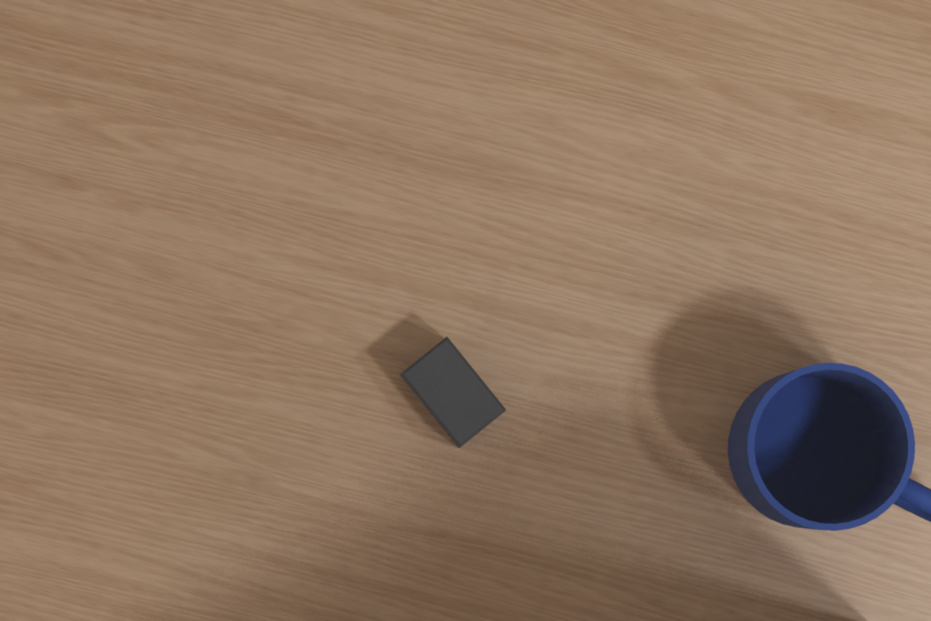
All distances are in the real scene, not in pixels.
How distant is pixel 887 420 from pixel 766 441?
0.214ft

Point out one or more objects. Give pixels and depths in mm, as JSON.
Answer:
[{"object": "block", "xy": [452, 392], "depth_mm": 1373}]

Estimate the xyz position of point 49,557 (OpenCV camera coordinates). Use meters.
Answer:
(-0.190, 0.113, 1.400)

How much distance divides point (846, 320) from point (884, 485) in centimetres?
9.2

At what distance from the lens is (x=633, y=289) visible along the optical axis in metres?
1.409

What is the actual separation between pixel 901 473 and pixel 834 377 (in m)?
0.072

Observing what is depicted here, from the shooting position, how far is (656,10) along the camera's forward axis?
4.649ft

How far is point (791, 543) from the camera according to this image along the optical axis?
140.3 cm

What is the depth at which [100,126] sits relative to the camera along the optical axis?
1.411 metres

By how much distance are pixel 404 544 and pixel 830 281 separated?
23.1cm

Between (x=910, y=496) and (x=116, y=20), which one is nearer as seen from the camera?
(x=910, y=496)

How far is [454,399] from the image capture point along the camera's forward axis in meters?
1.373

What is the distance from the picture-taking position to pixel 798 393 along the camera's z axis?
1.403 meters

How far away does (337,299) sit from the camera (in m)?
1.408

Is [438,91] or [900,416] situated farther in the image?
[438,91]

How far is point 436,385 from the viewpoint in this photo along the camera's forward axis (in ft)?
4.506

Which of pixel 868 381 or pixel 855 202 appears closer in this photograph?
pixel 868 381

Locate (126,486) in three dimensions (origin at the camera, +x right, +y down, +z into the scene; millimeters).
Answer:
(-156, 81, 1402)
